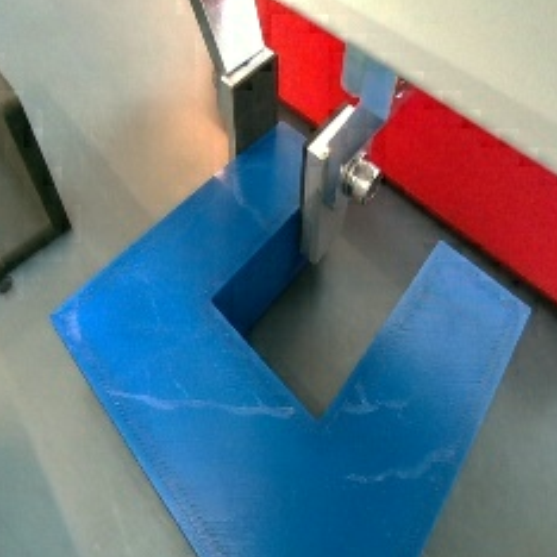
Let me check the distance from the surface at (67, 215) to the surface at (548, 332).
20.4 cm.
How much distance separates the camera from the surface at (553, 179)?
13.0 cm.
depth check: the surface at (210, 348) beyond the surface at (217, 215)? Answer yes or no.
No.
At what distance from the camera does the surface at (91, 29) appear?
24.4 cm.
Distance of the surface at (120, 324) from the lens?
11.0 cm.
